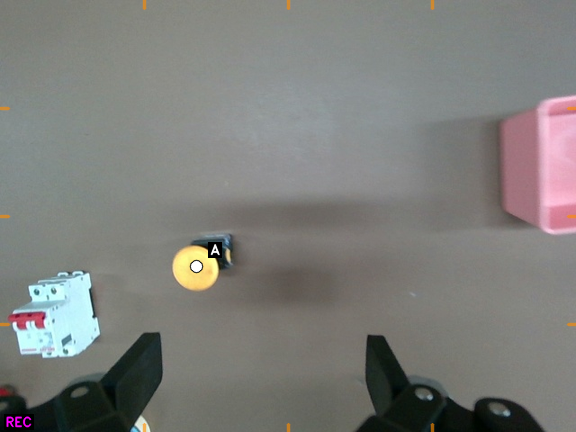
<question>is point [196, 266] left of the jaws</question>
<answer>yep</answer>
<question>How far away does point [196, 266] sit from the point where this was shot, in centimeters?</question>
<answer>29.4cm</answer>
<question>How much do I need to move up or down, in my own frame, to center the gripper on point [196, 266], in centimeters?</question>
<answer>0.3cm up</answer>
